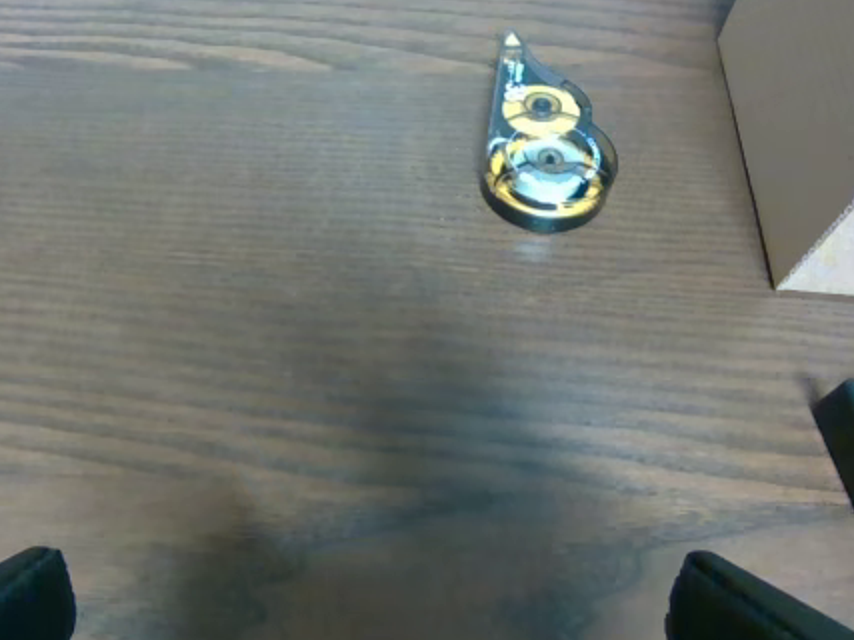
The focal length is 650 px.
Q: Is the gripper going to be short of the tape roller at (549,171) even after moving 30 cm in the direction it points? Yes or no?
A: No.
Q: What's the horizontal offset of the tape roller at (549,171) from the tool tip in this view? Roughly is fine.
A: 6 cm right.
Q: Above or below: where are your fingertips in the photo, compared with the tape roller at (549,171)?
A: Below.
